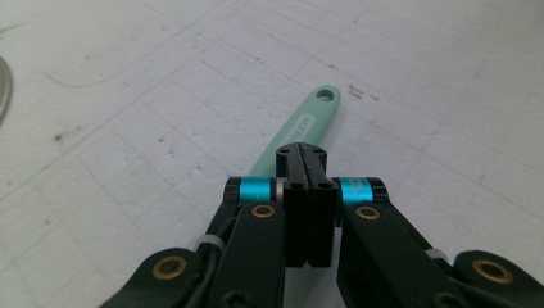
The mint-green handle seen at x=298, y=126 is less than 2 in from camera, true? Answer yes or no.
no
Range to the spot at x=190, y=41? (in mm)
I'd estimate 166 mm.
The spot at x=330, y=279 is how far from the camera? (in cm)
9.4 cm.
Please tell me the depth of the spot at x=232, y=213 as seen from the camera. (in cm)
Depth: 7.5 cm.
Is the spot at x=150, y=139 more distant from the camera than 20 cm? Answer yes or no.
no
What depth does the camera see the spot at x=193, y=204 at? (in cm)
I'd estimate 11.2 cm.
